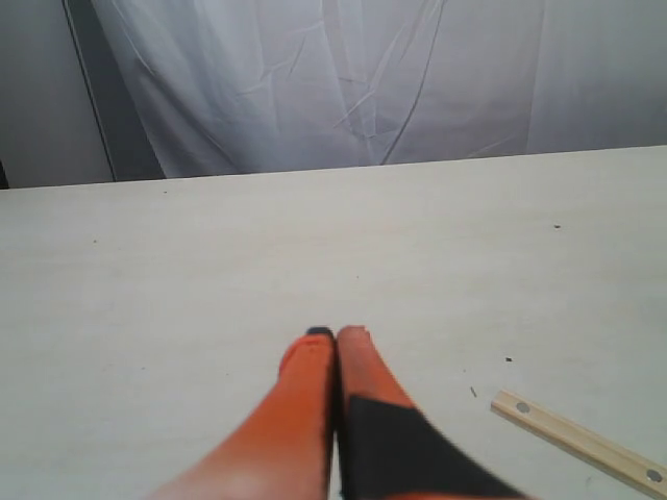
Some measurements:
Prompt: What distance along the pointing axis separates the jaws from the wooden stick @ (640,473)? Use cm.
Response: That'd be 13 cm.

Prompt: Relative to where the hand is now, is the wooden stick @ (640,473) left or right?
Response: Going by the photo, right.

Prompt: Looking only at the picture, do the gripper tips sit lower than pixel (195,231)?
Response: Yes.

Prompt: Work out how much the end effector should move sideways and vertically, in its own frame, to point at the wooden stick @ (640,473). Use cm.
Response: Shift 17 cm right and 16 cm down.

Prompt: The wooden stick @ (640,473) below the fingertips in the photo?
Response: Yes.

